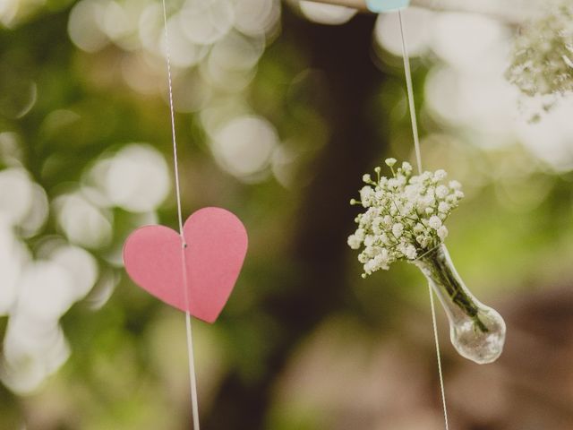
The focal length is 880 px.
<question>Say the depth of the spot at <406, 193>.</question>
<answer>44.7 centimeters</answer>
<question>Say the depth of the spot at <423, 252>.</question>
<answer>43.8 centimeters</answer>
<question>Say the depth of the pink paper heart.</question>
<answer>46.1 centimeters</answer>
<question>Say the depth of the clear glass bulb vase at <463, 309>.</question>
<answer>44.5 centimeters</answer>
